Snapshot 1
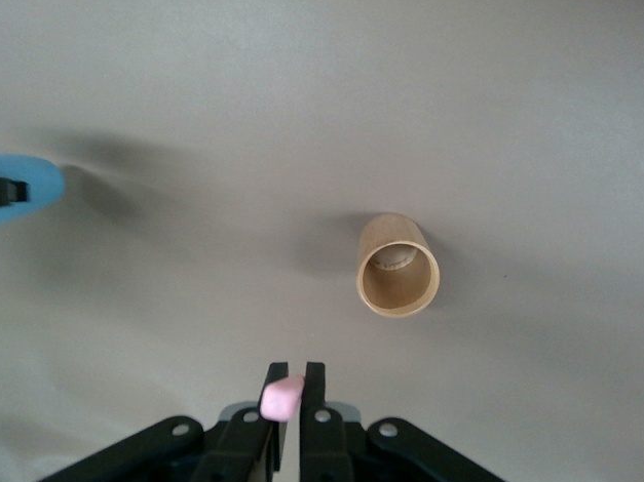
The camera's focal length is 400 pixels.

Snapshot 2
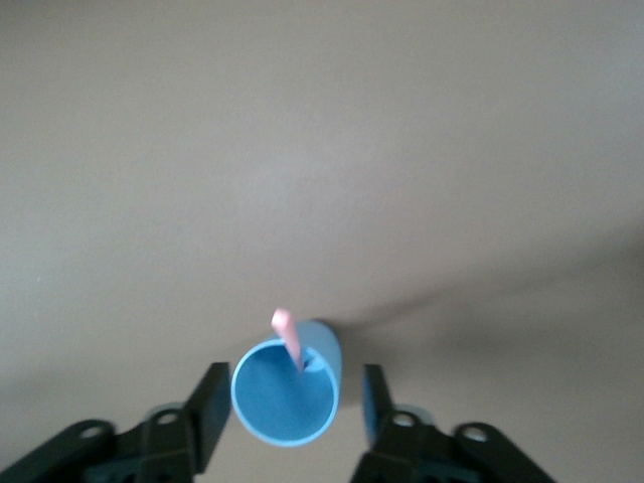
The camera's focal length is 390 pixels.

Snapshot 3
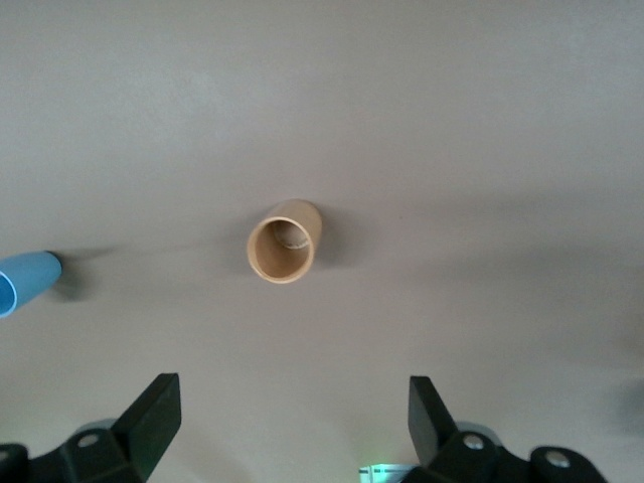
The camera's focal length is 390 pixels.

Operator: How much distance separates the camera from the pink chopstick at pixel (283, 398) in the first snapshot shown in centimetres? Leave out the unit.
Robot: 12.6
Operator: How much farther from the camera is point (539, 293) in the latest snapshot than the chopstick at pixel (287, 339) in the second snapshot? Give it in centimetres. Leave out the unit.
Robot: 33.6
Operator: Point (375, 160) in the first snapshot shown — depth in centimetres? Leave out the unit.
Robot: 48.0
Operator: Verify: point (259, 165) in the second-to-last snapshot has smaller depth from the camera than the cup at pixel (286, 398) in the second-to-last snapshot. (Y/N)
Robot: N
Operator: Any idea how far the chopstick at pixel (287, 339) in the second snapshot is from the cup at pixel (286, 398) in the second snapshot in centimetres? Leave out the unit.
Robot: 10.8
